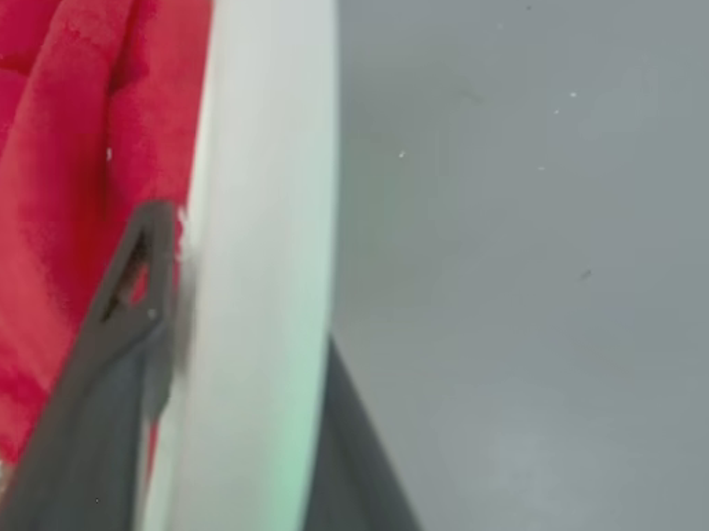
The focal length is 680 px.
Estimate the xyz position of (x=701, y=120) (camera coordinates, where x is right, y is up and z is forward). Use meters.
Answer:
(0.113, 0.049, 0.249)

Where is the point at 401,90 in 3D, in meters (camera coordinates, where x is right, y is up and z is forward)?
(0.016, 0.061, 0.240)

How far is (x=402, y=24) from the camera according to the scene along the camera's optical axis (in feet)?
0.769

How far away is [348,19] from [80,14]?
124mm

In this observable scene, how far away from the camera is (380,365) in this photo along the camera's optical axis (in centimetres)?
25.9

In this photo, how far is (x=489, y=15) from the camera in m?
0.236

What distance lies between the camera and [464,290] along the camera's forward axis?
10.12 inches

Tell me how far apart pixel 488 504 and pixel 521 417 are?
0.035 m

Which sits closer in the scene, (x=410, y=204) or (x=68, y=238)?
(x=68, y=238)

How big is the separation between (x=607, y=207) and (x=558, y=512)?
0.111 m

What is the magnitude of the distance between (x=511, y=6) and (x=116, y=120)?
0.516 ft

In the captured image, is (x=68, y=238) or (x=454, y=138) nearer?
(x=68, y=238)

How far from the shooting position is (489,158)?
0.247 metres

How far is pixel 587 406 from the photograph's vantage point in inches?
10.49

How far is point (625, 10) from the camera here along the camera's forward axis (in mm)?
239

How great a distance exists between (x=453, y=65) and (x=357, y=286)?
3.32 inches

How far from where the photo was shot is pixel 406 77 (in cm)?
23.9

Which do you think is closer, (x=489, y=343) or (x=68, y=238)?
(x=68, y=238)

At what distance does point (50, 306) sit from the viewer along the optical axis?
0.114 m

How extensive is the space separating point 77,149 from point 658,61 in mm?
200

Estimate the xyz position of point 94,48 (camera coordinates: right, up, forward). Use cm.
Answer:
(-5.2, 4.4, 12.6)
